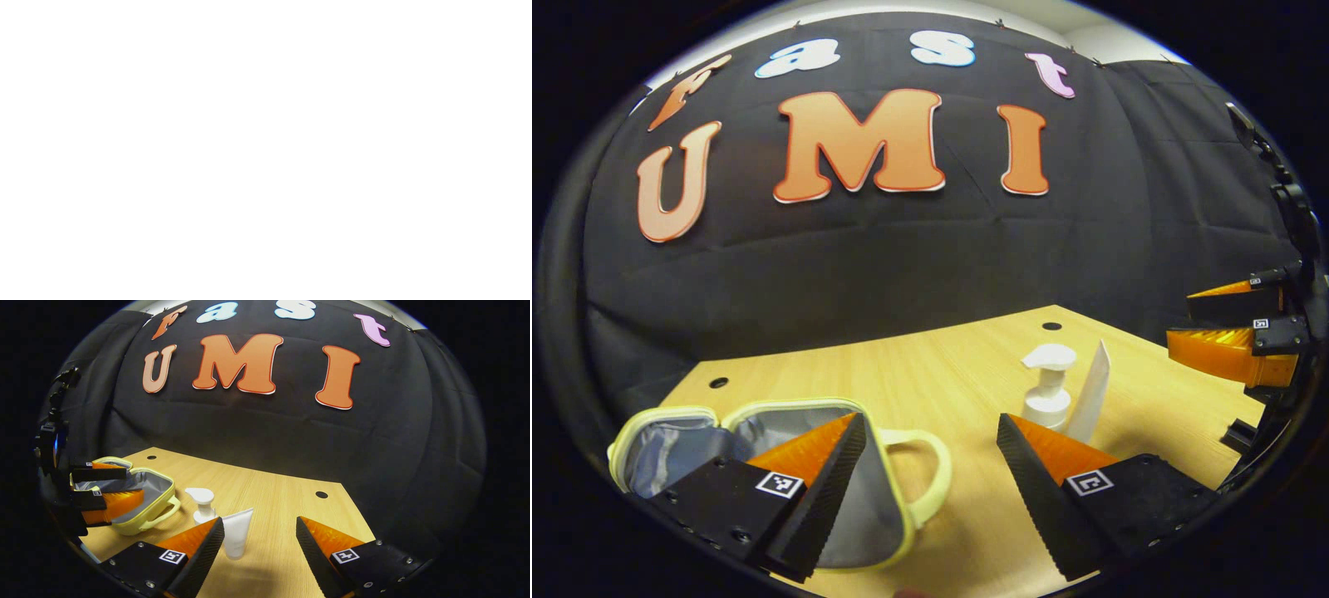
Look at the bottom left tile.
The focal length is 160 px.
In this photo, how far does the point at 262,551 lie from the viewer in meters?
0.285

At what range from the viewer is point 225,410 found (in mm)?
610

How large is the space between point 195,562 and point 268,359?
2.060 ft

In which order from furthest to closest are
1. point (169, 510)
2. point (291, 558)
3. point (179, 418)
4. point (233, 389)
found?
point (179, 418) > point (233, 389) > point (169, 510) > point (291, 558)

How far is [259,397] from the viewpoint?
0.565m

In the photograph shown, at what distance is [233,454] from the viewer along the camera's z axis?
69.6 cm

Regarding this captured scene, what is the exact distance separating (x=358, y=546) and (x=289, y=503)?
0.443 m

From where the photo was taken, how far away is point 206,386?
22.44 inches

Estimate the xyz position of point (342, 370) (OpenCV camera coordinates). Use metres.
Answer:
(0.291, -0.337, 0.468)

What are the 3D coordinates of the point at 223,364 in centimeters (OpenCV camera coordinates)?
(-15.3, -38.2, 52.2)

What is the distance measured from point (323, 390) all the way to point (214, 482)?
559mm

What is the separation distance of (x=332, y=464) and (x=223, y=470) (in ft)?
1.564

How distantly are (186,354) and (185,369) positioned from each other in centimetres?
8.7

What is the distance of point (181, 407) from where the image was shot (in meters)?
0.629

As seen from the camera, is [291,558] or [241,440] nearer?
[291,558]

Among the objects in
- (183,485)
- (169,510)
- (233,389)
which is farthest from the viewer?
(233,389)

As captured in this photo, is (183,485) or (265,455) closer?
(183,485)

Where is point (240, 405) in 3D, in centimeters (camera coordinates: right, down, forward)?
(-9.3, -19.8, 59.0)

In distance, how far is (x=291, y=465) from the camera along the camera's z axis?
2.217ft

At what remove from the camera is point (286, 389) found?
539 millimetres

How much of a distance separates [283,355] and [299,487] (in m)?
0.583

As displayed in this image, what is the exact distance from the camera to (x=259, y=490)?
21.44 inches

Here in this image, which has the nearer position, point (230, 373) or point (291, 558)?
point (291, 558)
